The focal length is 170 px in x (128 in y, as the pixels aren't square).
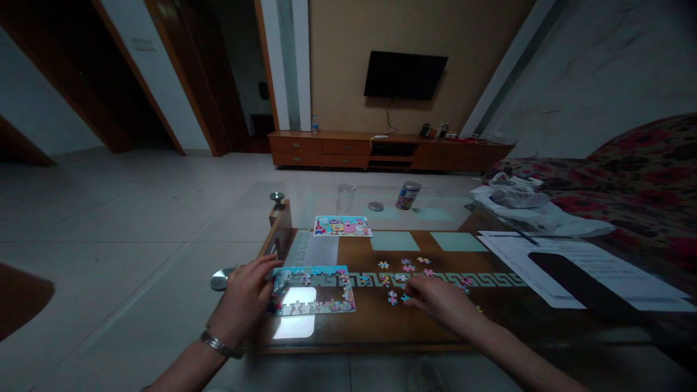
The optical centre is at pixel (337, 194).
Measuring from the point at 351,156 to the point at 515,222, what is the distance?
4.472ft

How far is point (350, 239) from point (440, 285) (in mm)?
584

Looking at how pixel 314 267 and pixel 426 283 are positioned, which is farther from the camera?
pixel 314 267

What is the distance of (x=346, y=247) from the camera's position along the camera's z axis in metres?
0.78

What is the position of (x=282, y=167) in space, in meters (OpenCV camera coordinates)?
(-0.595, -0.382, 1.846)

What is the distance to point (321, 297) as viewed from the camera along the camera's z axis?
11.99 inches

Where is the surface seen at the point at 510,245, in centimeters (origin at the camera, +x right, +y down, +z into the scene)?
(46.7, 18.4, 45.6)

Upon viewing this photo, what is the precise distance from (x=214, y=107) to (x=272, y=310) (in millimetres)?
2589

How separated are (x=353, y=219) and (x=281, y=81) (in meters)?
1.82

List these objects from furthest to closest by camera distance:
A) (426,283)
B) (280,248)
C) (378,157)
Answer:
(378,157), (280,248), (426,283)

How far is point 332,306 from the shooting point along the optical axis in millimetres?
293

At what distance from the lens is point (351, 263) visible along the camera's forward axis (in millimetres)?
697

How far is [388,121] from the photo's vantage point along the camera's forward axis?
5.978 feet

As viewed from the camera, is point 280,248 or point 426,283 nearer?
point 426,283

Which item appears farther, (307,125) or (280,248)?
(307,125)

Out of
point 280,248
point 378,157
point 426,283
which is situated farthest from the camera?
point 378,157

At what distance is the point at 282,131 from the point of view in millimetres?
1801

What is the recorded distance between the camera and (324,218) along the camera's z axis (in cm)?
51.3

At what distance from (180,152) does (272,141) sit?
1241mm

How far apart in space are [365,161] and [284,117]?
1.01m

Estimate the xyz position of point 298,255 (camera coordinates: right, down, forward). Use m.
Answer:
(-0.166, 0.350, 0.725)

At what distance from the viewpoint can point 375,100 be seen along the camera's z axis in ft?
5.44

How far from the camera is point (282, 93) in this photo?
1564mm
